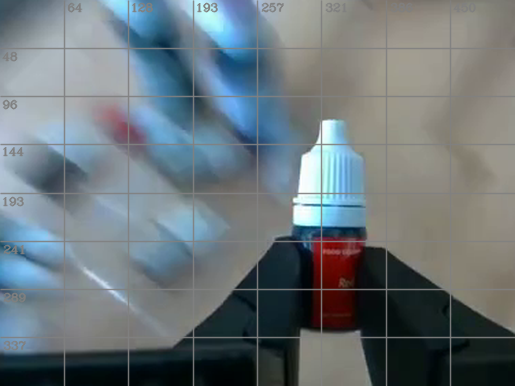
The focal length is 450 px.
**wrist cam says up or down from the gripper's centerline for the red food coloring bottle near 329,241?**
up

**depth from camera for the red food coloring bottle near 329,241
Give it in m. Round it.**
~0.09 m

